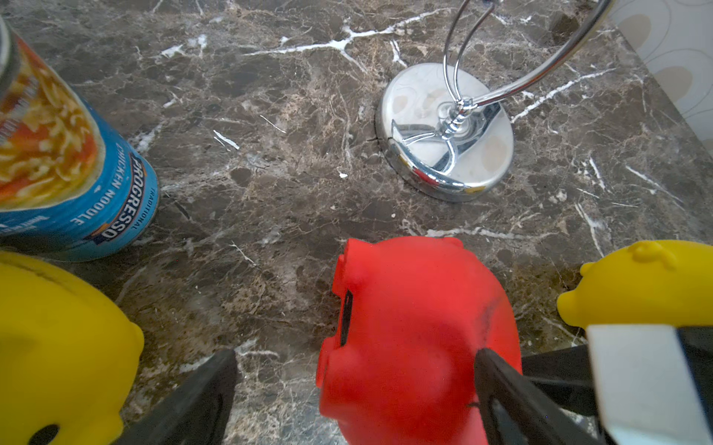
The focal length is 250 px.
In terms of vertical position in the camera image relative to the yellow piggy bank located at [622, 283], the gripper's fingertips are further down.
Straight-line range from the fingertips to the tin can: 16 cm.
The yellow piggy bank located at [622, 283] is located 22 cm from the end effector's fingertips.
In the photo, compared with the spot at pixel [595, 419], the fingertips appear higher.
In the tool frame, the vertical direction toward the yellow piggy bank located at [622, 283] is down.
